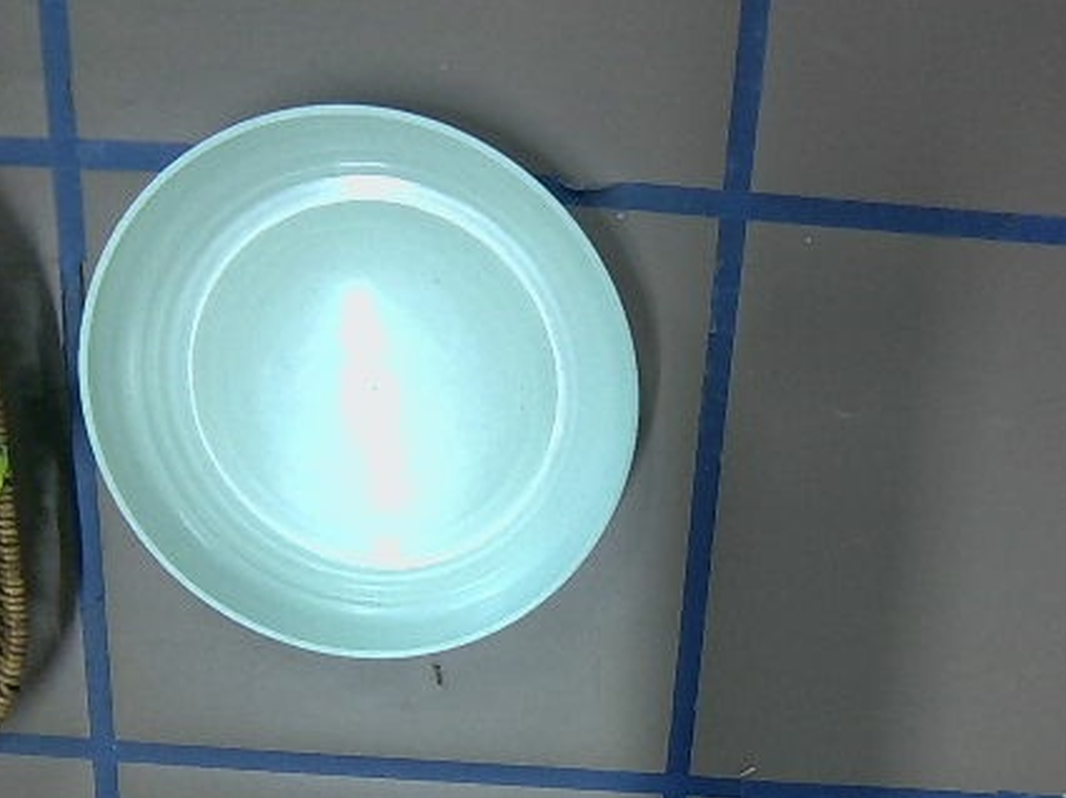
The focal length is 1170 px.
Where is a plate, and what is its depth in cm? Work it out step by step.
Position in the image: (359, 351)
Endpoints: (81, 381), (634, 381)
Apparent span = 634 - 81 = 553 px
Real span: about 19.4 cm
Depth = focal length * real span / apparent span = 1170 * 19.4 / 553 = 41.0 cm
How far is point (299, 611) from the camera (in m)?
0.443
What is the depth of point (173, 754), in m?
0.486
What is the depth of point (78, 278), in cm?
42.4
